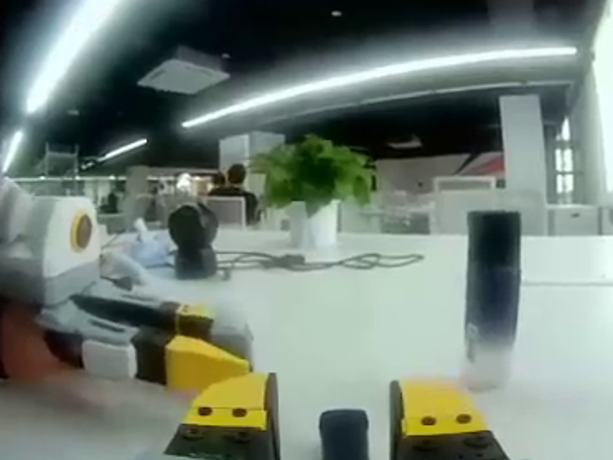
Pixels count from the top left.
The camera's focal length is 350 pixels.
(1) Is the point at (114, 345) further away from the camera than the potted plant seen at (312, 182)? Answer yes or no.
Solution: no
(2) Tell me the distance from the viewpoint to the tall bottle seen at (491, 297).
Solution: 0.198 m
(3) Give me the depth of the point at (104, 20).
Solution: 2.312 m
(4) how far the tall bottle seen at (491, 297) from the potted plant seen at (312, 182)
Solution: 0.726 m
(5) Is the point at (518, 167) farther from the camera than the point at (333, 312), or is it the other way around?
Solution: the point at (518, 167)
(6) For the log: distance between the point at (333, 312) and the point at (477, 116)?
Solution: 4.972 m
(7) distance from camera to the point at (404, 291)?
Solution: 0.484 m
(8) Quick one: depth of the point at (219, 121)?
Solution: 4.921 m
